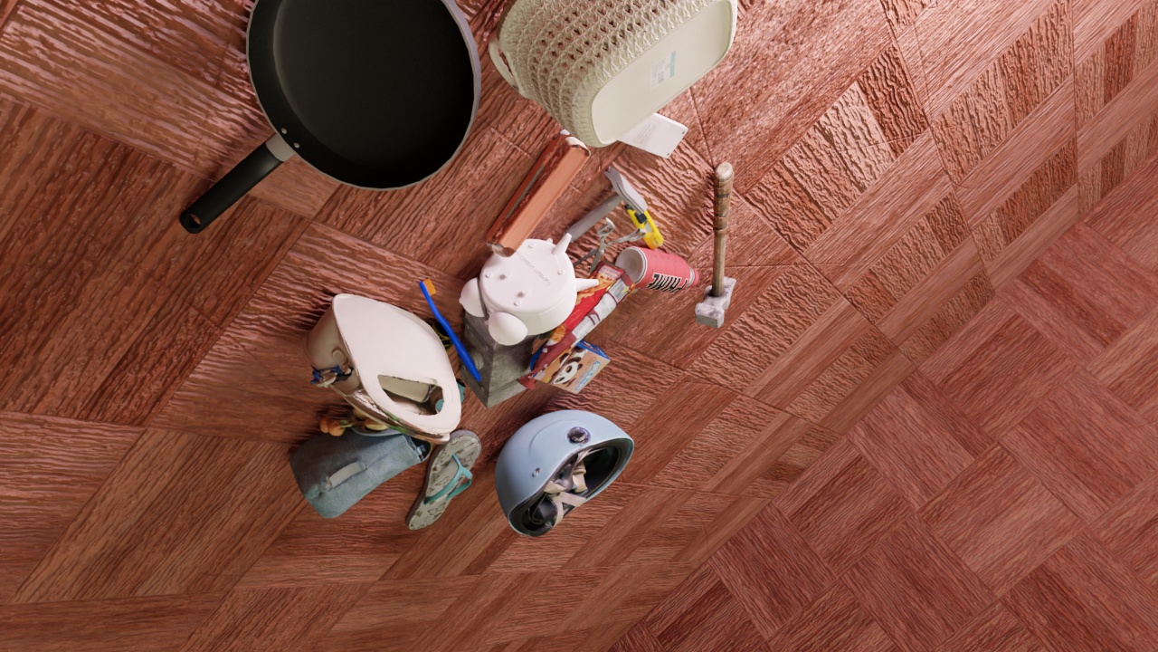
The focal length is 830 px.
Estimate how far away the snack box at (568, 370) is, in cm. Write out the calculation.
Edges: (535, 380), (609, 357)
True size parallel to the image plane ≈ 13.0 cm
Size in the image = sqrt((609 - 535)^2 + (380 - 357)^2) = 77 px
Distance = focal length * true size / size in the image = 830 * 13.0 / 77 = 140.1 cm
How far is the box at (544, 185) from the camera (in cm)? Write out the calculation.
Edges: (577, 138), (494, 253)
True size parallel to the image plane ≈ 17.9 cm
Size in the image = sqrt((577 - 494)^2 + (253 - 138)^2) = 142 px
Distance = focal length * true size / size in the image = 830 * 17.9 / 142 = 104.6 cm
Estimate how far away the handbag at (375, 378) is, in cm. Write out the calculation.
Edges: (318, 320), (461, 417)
True size parallel to the image plane ≈ 21.2 cm
Size in the image = sqrt((461 - 318)^2 + (417 - 320)^2) = 173 px
Distance = focal length * true size / size in the image = 830 * 21.2 / 173 = 101.7 cm
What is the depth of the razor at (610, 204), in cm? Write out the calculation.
Edges: (566, 232), (644, 199)
True size parallel to the image plane ≈ 11.9 cm
Size in the image = sqrt((644 - 566)^2 + (232 - 199)^2) = 85 px
Distance = focal length * true size / size in the image = 830 * 11.9 / 85 = 116.2 cm
